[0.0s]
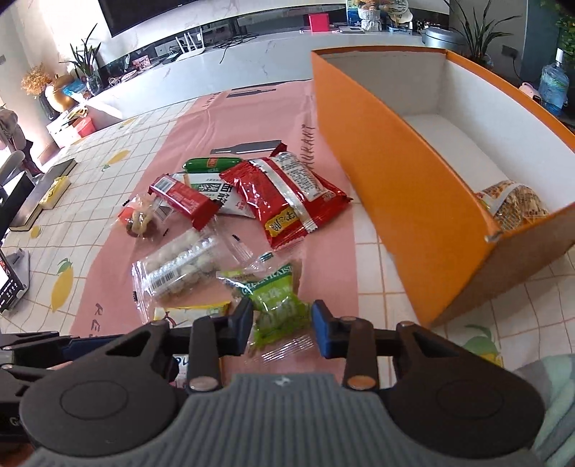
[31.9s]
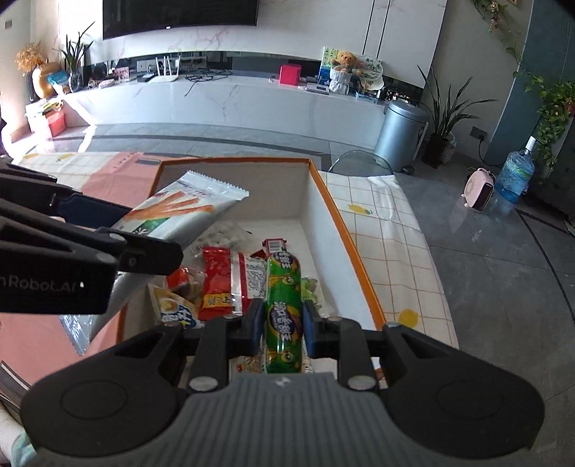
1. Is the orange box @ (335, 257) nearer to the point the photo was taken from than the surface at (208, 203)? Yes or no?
No
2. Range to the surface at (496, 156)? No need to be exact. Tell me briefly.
Depth: 1686mm.
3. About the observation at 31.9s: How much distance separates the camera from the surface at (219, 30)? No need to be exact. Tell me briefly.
Roughly 1336mm from the viewpoint.
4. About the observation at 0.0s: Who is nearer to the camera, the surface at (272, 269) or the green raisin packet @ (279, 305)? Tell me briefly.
That's the green raisin packet @ (279, 305).
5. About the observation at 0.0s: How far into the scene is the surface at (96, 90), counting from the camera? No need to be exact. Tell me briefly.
Roughly 1484mm from the viewpoint.
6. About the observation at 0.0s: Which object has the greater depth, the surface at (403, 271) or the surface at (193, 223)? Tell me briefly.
It's the surface at (193, 223).
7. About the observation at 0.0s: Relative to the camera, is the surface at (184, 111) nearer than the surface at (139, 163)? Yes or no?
No
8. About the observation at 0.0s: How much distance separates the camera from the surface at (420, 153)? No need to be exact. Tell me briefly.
129mm or so.
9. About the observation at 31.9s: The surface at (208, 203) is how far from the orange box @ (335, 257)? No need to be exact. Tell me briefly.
185mm or so.
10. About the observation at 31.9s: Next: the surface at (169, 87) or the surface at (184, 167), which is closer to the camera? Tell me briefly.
Closer: the surface at (184, 167)
